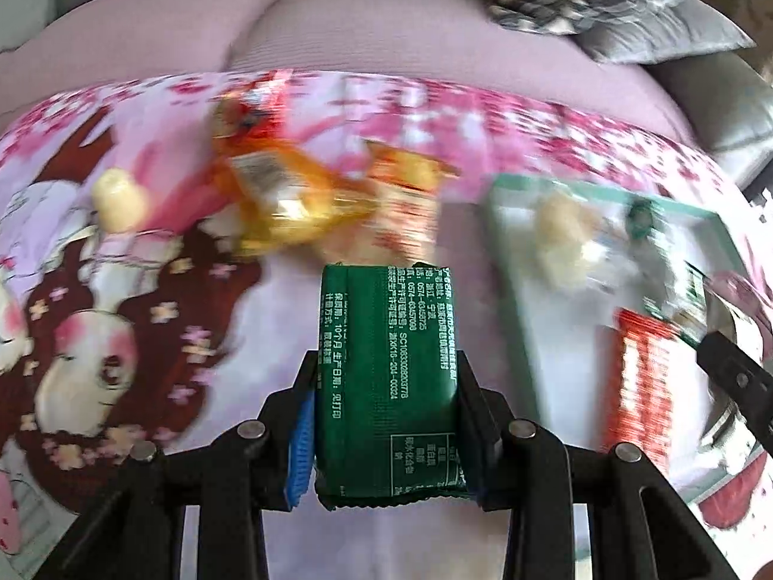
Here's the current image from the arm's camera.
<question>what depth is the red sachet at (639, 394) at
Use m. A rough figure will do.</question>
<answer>0.17 m</answer>
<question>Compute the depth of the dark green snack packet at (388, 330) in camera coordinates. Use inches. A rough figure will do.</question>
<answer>4 in</answer>
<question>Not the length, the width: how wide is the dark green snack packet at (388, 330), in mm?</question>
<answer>38 mm</answer>
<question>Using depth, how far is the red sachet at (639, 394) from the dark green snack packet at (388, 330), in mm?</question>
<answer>179 mm</answer>
